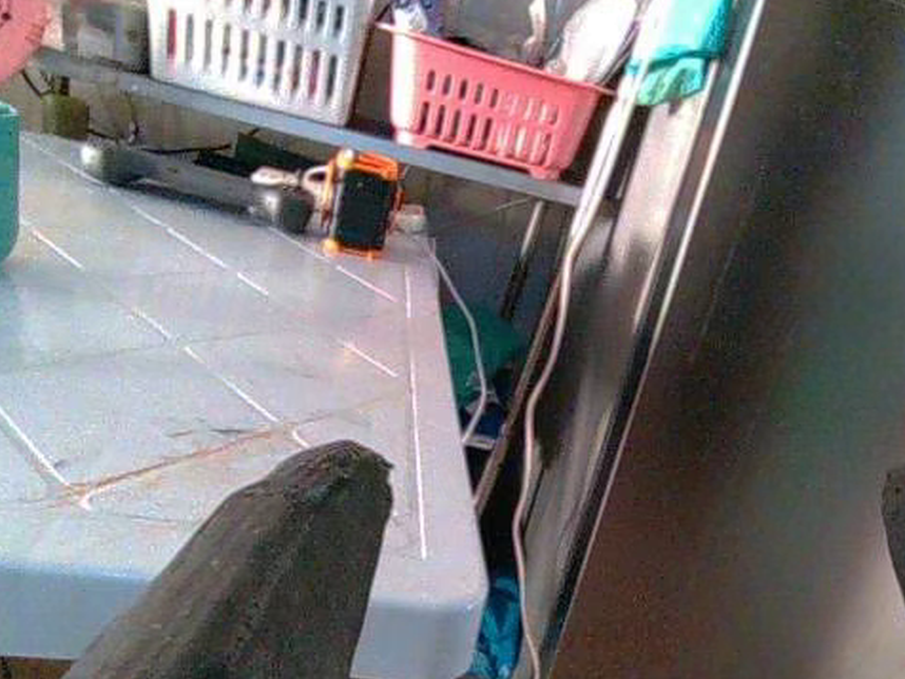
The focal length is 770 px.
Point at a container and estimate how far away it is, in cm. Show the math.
Pixel: (466, 101)
Edge pixels: (392, 82), (581, 139)
Size in pixels = √((581 − 392)² + (139 − 82)²) = 197 px
Actual size ≈ 23.7 cm
Depth = focal length × actual size ÷ size in pixels = 770 × 23.7 ÷ 197 = 92.6 cm
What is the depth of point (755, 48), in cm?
72.9
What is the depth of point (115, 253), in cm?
56.3
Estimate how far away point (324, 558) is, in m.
0.080
